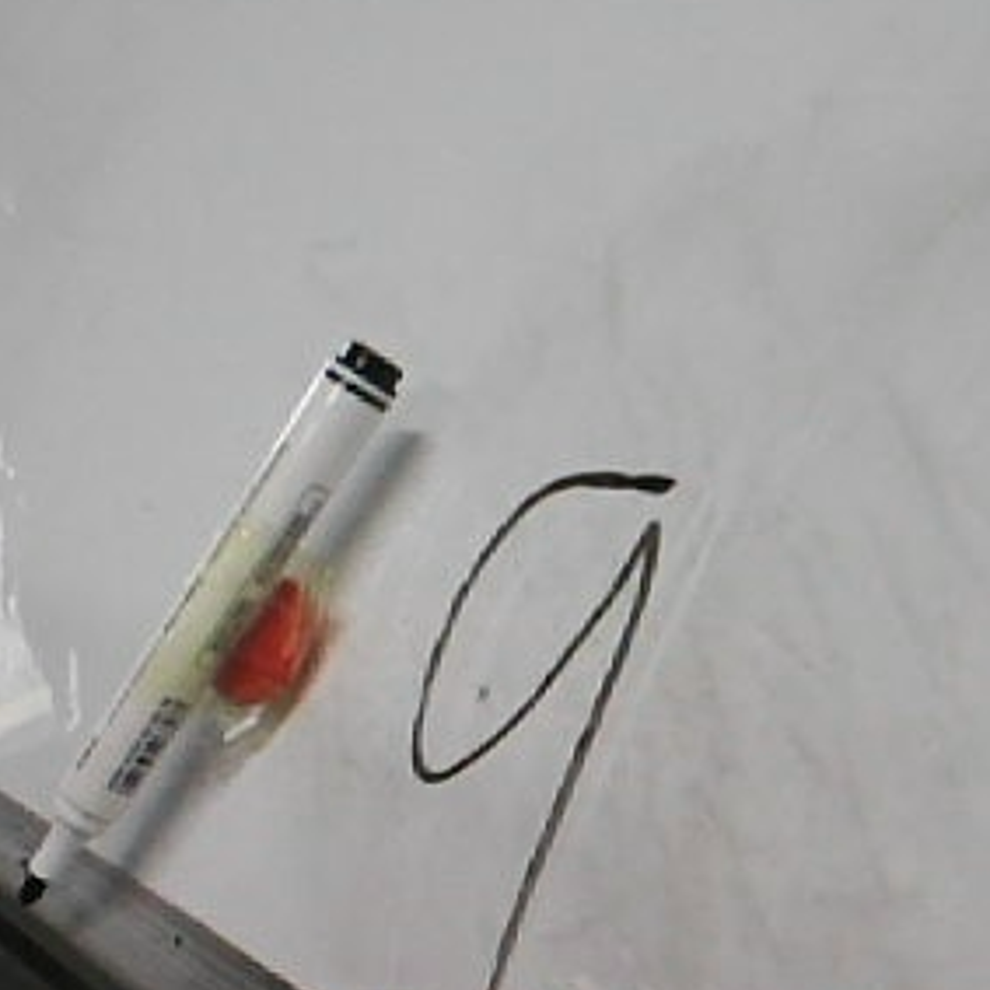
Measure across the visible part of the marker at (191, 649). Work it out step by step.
Actual span ≈ 13.6 cm
Opposite edges: (37, 897), (376, 354)
Span in the image = √((376 − 37)² + (897 − 354)²) = 640 px
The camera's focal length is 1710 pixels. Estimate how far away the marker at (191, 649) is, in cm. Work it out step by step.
Distance = focal length × actual span ÷ span in the image = 1710 × 13.6 ÷ 640 = 36.3 cm
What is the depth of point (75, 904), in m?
0.383
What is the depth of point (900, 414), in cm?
27.5
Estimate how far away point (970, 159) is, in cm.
28.1
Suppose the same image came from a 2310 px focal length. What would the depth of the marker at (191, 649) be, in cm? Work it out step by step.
Distance = focal length × actual span ÷ span in the image = 2310 × 13.6 ÷ 640 = 49.1 cm
